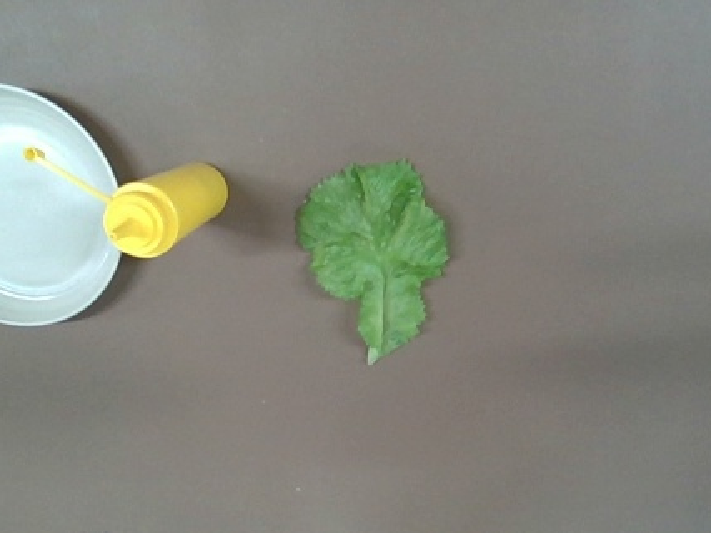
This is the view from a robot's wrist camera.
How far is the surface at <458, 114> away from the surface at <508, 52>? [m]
0.06 m.

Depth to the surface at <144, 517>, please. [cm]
62 cm.

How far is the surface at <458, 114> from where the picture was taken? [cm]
52 cm.

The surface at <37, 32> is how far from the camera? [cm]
52 cm.

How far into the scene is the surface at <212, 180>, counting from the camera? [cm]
50 cm.

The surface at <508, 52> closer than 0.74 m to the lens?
Yes.

